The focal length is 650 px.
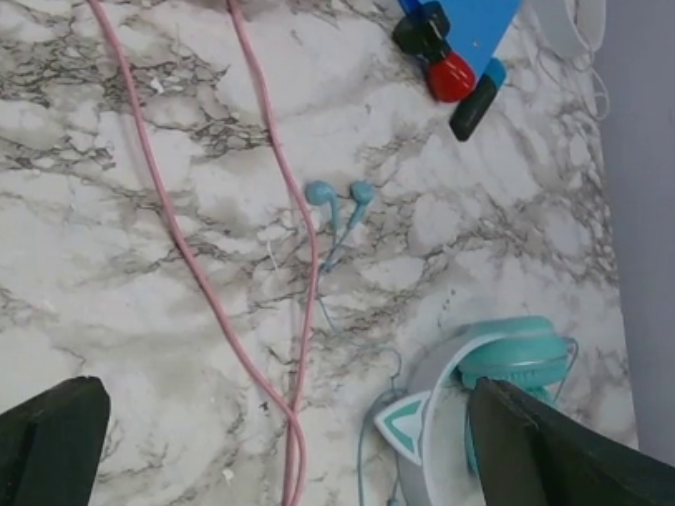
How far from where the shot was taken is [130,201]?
0.347m

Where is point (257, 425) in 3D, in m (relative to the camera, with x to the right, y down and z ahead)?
(-0.048, 0.104, 0.383)

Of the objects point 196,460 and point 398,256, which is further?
point 398,256

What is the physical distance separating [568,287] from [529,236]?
3.67 inches

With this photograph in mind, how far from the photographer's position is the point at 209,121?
0.395m

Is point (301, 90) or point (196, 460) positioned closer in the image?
point (196, 460)

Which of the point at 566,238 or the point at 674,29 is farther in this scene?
the point at 674,29

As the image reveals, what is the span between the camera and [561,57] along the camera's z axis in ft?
2.544

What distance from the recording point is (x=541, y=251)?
68.4 centimetres

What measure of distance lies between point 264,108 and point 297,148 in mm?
35

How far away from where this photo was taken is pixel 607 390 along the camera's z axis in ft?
2.490

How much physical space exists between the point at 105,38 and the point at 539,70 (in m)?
0.533

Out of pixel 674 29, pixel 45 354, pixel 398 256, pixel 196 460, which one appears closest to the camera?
pixel 45 354

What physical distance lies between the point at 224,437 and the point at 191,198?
13.8 cm

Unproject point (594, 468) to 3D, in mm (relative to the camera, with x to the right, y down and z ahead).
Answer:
(35, 30, 88)

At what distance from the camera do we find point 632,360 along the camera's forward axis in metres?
0.835

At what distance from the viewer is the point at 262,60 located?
43.5 cm

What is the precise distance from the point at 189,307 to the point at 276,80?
0.559 feet

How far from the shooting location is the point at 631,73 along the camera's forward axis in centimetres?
86.1

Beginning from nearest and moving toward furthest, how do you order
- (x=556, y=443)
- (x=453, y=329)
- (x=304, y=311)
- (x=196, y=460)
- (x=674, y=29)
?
1. (x=556, y=443)
2. (x=196, y=460)
3. (x=304, y=311)
4. (x=453, y=329)
5. (x=674, y=29)

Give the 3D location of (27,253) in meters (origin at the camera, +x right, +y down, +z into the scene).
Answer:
(-0.146, 0.000, 0.302)

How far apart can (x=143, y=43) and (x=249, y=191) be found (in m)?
0.103

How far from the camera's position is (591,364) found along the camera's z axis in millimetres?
734
